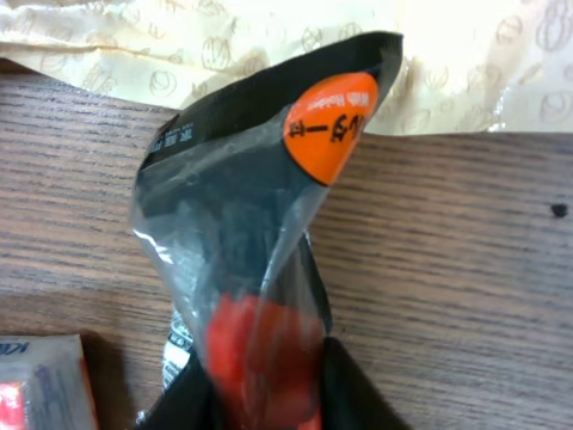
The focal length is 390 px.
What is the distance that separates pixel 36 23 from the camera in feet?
0.31

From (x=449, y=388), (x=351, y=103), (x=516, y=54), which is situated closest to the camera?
(x=351, y=103)

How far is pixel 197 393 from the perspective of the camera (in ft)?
0.21

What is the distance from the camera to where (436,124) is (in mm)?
98

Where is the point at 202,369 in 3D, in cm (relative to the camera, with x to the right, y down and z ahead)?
(-1.6, 2.9, 7.2)

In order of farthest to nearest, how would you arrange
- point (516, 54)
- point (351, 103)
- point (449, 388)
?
point (449, 388) → point (516, 54) → point (351, 103)

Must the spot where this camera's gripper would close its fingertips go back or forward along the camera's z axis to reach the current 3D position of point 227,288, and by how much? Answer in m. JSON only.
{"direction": "back", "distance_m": 0.027}

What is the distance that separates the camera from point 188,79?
0.10 m

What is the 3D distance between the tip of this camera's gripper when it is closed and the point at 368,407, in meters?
0.04

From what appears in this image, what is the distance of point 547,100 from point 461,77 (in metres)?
0.02

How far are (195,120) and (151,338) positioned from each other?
7.1 cm

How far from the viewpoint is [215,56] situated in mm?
95

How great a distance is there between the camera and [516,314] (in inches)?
4.24

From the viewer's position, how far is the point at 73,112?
102mm

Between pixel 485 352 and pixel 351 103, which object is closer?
pixel 351 103

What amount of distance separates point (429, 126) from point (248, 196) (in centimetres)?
5.5

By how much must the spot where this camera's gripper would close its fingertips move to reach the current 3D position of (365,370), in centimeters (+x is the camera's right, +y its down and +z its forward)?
(2.6, 1.1, 1.8)

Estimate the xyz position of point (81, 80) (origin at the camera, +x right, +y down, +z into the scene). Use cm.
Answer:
(-5.4, -3.5, 9.9)

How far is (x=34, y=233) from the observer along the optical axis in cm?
11.0

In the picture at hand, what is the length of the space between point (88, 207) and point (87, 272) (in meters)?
0.02

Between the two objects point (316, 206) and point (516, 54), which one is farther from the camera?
point (516, 54)

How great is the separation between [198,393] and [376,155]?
6.9cm

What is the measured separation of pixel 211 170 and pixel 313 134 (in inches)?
0.76

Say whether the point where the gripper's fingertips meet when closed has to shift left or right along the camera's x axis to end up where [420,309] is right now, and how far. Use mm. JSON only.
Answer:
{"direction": "right", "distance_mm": 40}

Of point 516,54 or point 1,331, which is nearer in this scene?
point 516,54

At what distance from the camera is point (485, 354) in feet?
0.36

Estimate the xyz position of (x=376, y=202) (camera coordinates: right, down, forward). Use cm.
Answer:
(2.4, -0.3, 10.3)
